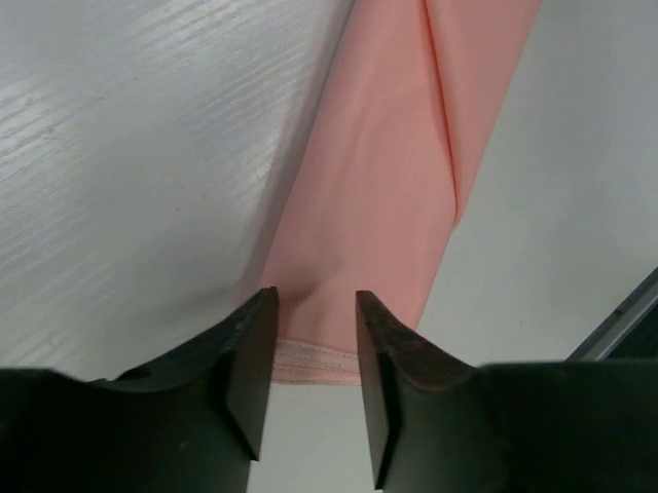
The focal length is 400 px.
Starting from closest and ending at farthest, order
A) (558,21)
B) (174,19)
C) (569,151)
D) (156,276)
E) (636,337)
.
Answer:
(174,19), (156,276), (558,21), (569,151), (636,337)

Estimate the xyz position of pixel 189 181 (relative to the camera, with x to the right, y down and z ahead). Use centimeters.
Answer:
(-5.0, -2.5, 14.1)

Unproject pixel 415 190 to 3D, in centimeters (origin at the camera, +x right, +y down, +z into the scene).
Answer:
(3.8, -2.8, 18.0)

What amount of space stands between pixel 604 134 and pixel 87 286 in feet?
0.94

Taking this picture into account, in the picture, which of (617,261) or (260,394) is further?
(617,261)

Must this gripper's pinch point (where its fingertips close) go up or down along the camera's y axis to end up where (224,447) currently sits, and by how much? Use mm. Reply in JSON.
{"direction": "down", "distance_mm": 30}

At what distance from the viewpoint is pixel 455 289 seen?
0.746 feet

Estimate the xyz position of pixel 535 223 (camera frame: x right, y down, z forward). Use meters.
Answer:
(0.123, -0.018, 0.242)

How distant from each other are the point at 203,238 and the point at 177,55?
0.06 metres

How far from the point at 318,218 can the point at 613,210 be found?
0.24 m

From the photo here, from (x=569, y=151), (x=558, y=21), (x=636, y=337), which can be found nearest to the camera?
(x=558, y=21)

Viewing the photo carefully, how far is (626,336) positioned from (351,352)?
0.31 metres

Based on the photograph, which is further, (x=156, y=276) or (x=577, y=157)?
(x=577, y=157)

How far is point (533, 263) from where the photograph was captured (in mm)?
255

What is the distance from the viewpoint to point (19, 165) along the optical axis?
0.383 ft

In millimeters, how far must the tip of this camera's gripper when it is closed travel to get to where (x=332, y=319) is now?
34

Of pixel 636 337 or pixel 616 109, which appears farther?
pixel 636 337

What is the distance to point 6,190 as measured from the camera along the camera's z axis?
4.62 inches

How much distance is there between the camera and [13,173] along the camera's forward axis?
0.12 metres

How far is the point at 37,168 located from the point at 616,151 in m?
0.31

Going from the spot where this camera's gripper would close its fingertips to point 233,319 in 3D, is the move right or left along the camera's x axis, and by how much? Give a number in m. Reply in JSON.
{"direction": "left", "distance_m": 0.025}

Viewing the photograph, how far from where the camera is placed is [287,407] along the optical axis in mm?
194

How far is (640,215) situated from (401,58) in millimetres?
256

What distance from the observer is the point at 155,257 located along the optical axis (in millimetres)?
144

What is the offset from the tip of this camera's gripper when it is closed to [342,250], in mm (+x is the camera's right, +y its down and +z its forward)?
(11, -17, 22)

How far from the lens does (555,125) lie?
223mm

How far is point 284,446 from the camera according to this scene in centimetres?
20.1
